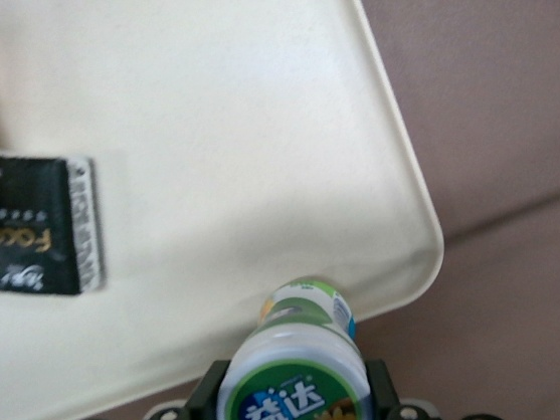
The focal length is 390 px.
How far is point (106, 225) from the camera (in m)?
0.222
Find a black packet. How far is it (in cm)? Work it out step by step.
Pixel: (40, 224)
Edges: (52, 158), (52, 294)
Size in the image = 294 - 158 = 136 px
Real size ≈ 7.1 cm
Distance from the camera = focal length * real size / size in the image = 390 * 7.1 / 136 = 20.4 cm
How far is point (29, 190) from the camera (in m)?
0.191
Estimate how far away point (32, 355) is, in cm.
24.4
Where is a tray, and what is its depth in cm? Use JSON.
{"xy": [302, 151], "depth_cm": 20.8}
